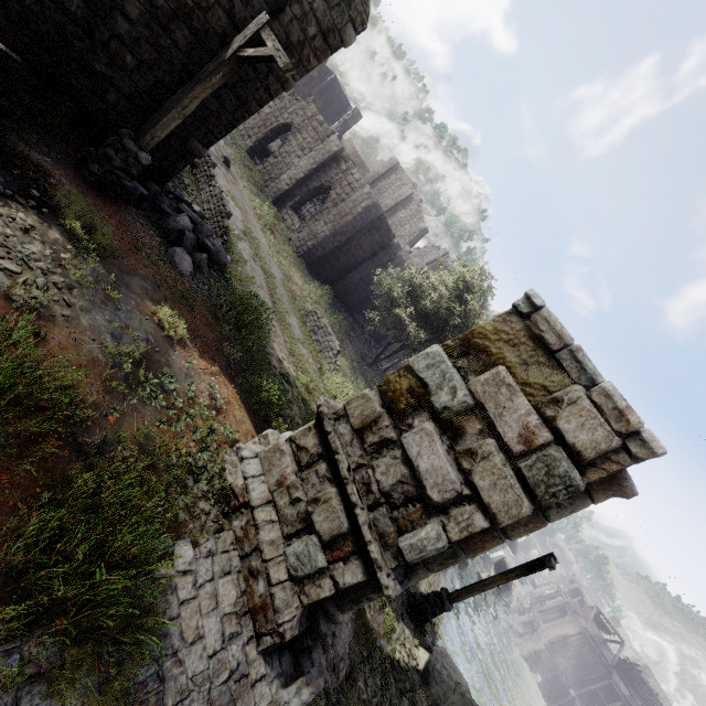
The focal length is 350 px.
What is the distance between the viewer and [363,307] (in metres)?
31.1

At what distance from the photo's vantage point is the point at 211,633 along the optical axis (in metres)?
4.73

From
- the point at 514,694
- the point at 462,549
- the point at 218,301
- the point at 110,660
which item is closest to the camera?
the point at 110,660

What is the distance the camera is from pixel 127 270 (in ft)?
22.3

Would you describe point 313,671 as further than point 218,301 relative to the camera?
No

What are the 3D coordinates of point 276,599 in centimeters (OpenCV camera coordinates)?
(-115, 370, 529)

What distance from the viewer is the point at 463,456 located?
4918mm

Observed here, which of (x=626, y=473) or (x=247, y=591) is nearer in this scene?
(x=626, y=473)

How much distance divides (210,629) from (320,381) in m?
8.80

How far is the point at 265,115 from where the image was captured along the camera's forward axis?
2603 cm

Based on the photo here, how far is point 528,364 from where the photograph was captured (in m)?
4.98

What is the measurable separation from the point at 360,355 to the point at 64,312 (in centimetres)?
1893

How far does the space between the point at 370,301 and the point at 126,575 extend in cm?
2802

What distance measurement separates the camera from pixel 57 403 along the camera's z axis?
166 inches

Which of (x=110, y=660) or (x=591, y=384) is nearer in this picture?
(x=110, y=660)

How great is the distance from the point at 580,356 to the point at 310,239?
62.9 feet

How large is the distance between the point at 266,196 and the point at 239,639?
2364cm

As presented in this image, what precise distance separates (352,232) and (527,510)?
65.7ft

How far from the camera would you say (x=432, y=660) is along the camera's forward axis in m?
10.5

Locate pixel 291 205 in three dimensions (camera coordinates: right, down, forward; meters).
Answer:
(-4.05, -9.75, 23.36)

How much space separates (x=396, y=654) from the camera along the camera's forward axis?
9336 mm

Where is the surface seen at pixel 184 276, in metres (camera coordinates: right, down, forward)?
(-4.13, -1.88, 8.67)

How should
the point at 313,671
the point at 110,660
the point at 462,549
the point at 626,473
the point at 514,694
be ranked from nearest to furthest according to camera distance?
the point at 110,660 → the point at 626,473 → the point at 462,549 → the point at 313,671 → the point at 514,694
